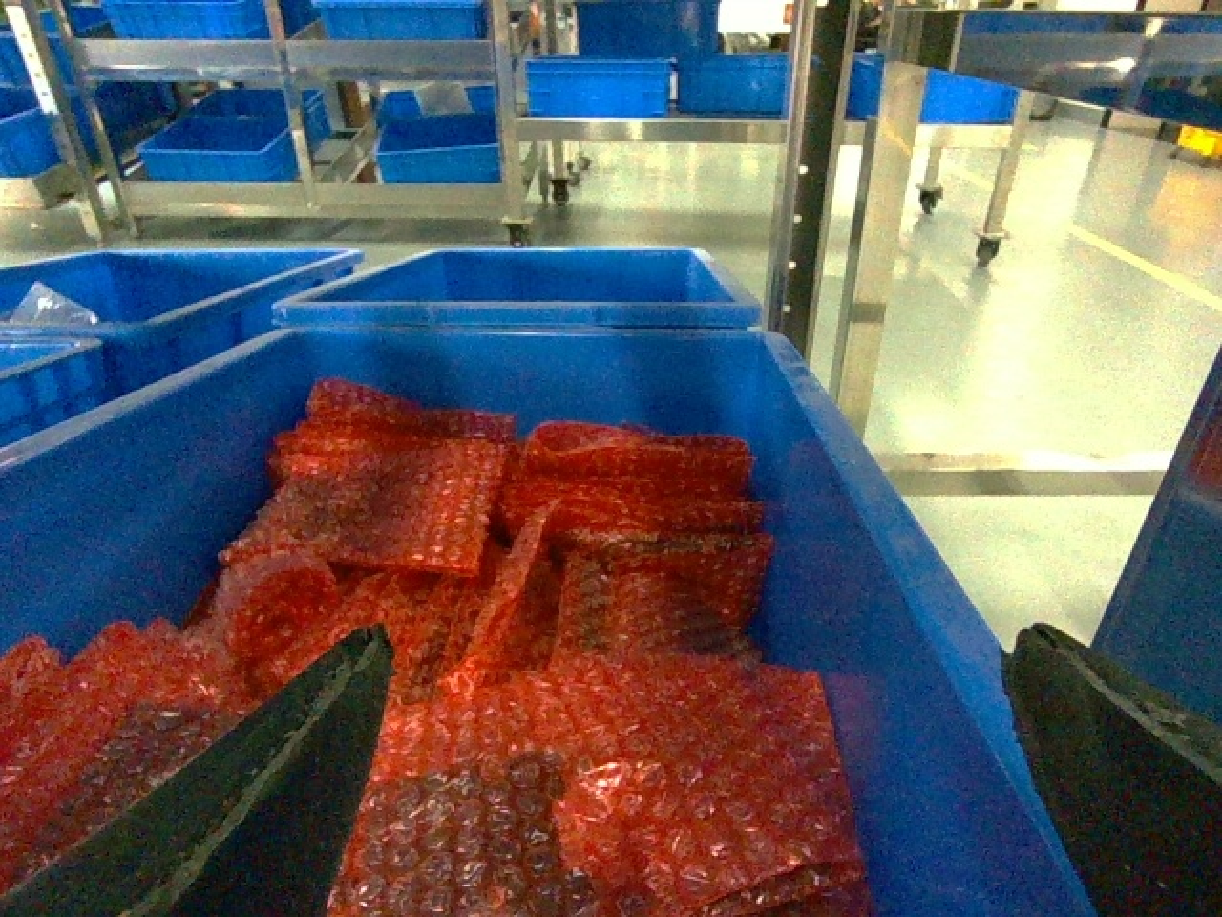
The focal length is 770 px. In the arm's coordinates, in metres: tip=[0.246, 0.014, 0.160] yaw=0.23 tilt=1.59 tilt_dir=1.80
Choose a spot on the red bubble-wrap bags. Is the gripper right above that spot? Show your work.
Red bubble-wrap bags: at (575, 633)
Where the gripper would land: below the image
Error right in the image ≈ -0.033 m
Error up in the image ≈ 0.191 m
Image right, in the arm's axes = (cos(yaw), sin(yaw)) = (cos(0.23), sin(0.23)) = (0.974, 0.228)
Image up, in the arm's axes = (-sin(yaw), cos(yaw)) = (-0.228, 0.974)
Move = error right · image right + error up · image up = -0.033 · (0.974, 0.228) + 0.191 · (-0.228, 0.974) = (-0.076, 0.179) m
New position = tip + move = (0.246, 0.014) + (-0.076, 0.179) = (0.170, 0.193) m
Distance to move = √((-0.076)² + 0.179²) = 0.194 m
Lined up (within 0.02 m)? 0.194 ≥ 0.02, so no
